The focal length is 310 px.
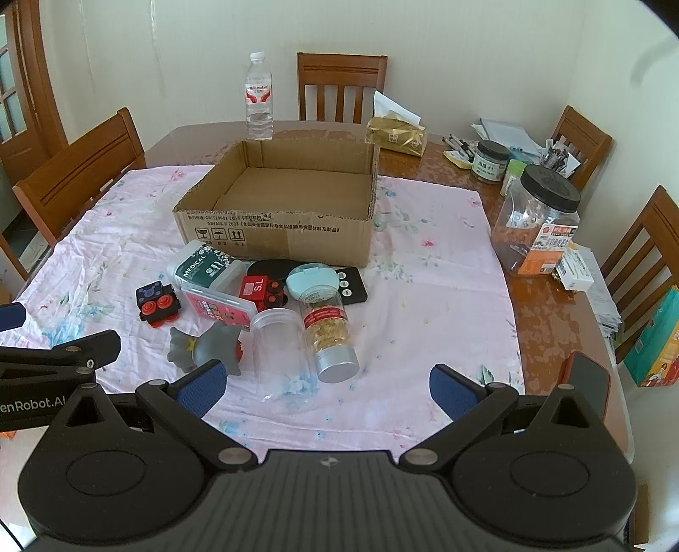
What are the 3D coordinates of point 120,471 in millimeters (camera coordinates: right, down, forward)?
(-40, 34, 43)

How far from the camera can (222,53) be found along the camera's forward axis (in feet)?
3.613

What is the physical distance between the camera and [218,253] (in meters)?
0.359

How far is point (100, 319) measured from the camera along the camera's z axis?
336 millimetres

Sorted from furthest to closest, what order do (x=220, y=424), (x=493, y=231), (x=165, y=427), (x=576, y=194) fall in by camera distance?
(x=493, y=231) > (x=576, y=194) > (x=220, y=424) > (x=165, y=427)

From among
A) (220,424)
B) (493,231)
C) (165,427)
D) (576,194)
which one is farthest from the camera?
(493,231)

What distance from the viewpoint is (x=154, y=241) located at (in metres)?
0.432

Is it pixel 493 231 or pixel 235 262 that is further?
pixel 493 231

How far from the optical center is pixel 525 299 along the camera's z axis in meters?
0.373

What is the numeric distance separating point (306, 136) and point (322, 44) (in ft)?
2.601

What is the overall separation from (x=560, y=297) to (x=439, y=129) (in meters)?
1.227

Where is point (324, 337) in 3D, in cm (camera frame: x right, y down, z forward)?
(-0.5, 4.2, 28.9)

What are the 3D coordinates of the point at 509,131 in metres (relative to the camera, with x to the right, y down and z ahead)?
(0.810, -0.714, 1.116)

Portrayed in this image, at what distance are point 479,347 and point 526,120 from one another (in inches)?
57.67

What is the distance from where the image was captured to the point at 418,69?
43.31 inches

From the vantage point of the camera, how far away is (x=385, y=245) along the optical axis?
1.416 ft

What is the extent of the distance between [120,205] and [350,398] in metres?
0.550

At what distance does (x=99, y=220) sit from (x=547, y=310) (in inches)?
30.13

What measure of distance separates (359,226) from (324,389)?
0.177 meters

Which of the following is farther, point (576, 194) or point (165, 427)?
point (576, 194)

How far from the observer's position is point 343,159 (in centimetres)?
52.9

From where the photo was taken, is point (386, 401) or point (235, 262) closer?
point (386, 401)

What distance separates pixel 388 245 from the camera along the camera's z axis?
0.432 m
